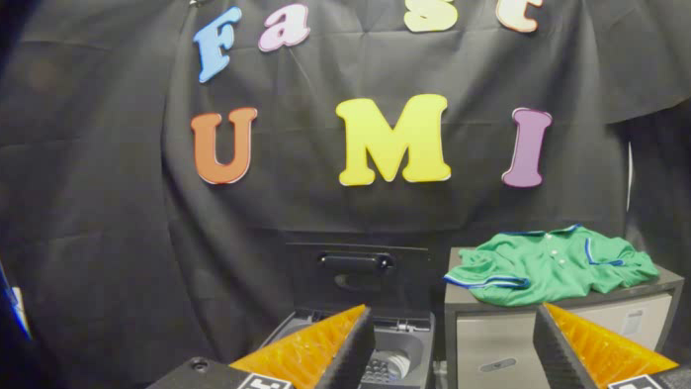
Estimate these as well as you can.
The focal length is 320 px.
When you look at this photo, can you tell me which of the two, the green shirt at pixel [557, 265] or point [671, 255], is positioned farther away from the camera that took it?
Point [671, 255]

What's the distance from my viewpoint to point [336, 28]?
About 99.3 cm

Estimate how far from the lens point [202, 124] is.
About 118.7 cm

